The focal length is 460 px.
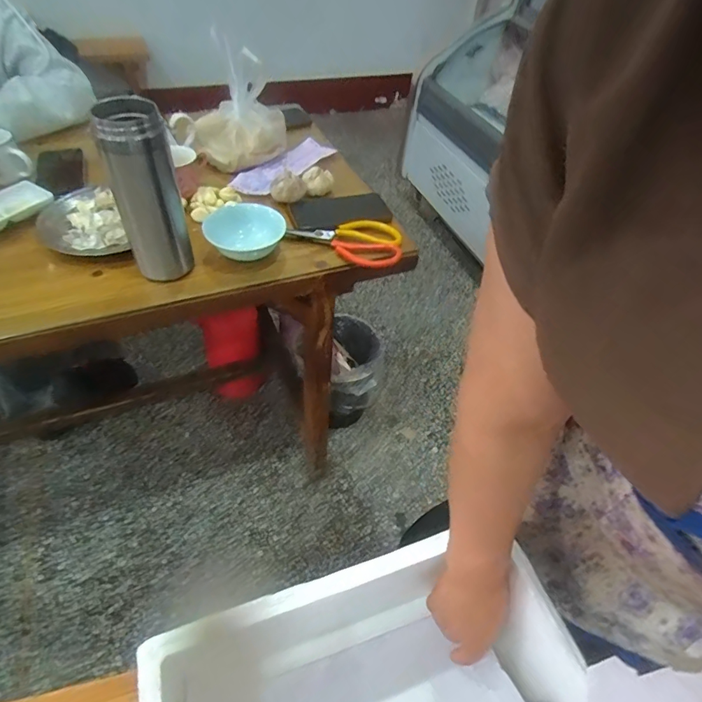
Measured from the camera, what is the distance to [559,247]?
202 mm

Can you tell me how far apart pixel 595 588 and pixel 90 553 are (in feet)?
3.516

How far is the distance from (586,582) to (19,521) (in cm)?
124.3

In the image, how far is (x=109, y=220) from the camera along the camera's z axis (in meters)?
0.686

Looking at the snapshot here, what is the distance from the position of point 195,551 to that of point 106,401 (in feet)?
1.379

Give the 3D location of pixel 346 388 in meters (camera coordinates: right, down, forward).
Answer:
(-0.010, 0.094, 1.165)

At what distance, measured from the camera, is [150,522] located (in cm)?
114.5

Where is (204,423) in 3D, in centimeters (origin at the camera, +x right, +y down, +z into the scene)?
(-42.4, 21.0, 133.7)

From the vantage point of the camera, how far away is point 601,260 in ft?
0.626

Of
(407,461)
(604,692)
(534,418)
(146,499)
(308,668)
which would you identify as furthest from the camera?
(407,461)

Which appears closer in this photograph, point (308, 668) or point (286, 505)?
point (308, 668)

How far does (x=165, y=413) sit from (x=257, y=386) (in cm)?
27.4

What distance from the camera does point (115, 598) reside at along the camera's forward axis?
102.0 centimetres

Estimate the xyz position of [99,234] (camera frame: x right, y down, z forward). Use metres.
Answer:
(-0.359, -0.167, 0.657)

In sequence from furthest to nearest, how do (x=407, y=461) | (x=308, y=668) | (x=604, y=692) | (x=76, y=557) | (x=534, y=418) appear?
(x=407, y=461) > (x=76, y=557) > (x=308, y=668) > (x=604, y=692) > (x=534, y=418)

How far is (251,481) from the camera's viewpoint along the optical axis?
122.7cm

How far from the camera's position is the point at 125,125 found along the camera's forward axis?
49.3cm

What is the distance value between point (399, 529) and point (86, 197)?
989mm

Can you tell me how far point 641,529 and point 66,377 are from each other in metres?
1.102

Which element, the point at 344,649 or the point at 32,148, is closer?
the point at 344,649

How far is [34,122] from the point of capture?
870 mm

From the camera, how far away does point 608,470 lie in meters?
0.388

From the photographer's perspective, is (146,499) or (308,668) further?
(146,499)
